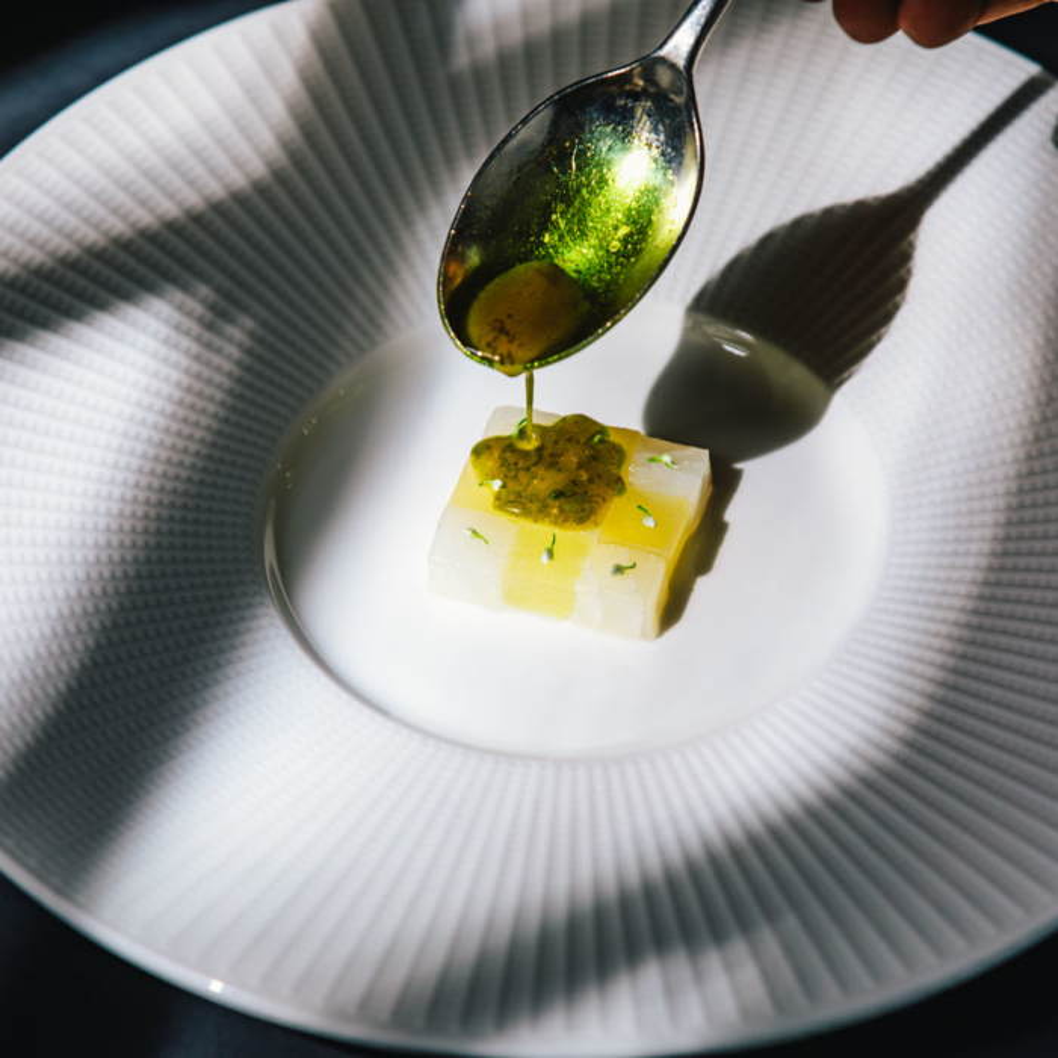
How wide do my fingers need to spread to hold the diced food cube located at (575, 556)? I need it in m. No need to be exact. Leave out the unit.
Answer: 0.06
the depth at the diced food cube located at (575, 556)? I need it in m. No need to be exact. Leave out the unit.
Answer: 0.35
